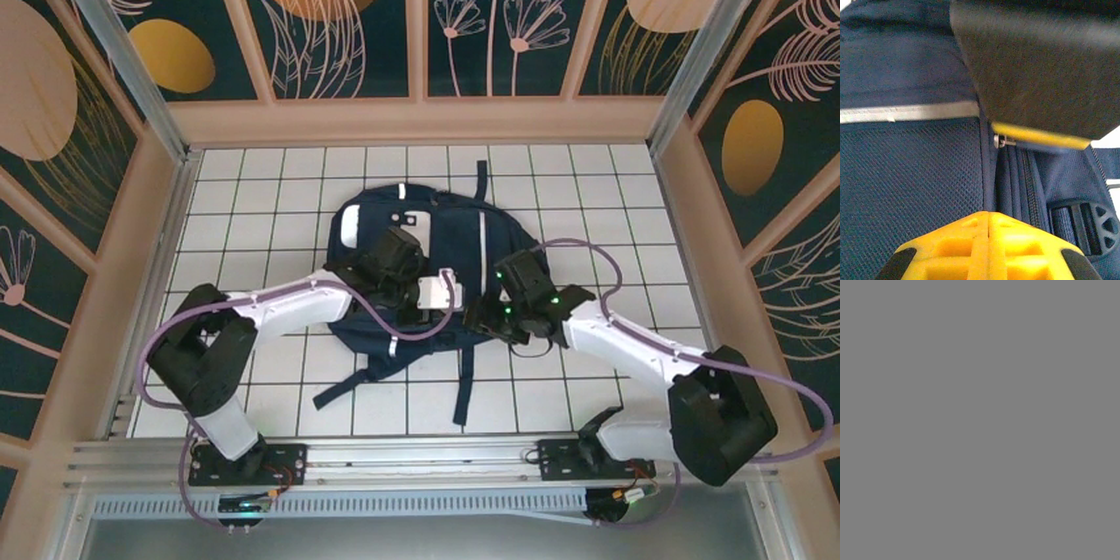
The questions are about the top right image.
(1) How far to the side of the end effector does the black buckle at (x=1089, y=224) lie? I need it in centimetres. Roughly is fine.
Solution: 6cm right
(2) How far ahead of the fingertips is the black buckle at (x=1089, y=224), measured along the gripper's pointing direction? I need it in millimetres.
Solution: Approximately 22mm
